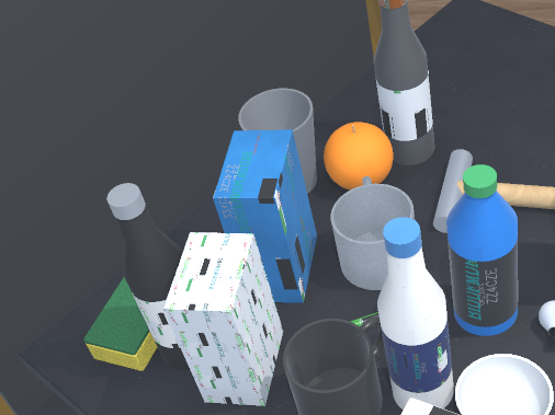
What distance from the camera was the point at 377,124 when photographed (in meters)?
1.21

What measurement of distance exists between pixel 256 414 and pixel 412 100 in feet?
1.30

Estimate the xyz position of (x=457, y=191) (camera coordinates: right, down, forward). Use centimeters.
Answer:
(20.4, -1.9, 106.9)

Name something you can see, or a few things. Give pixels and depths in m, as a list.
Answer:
- bottle (148, 267): 0.890 m
- box (269, 207): 0.926 m
- mug (366, 225): 1.069 m

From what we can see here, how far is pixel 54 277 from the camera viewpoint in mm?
1333

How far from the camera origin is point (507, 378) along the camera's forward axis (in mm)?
899

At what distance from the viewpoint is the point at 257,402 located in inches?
37.06

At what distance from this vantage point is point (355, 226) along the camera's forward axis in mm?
1063

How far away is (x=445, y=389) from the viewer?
88.6 centimetres

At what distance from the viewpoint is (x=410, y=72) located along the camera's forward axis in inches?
41.38

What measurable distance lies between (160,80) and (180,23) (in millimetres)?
82

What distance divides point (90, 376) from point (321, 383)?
25.2cm

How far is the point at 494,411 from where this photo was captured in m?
0.89

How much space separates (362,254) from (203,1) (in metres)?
0.51

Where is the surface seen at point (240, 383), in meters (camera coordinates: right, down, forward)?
(-0.036, 0.172, 0.922)
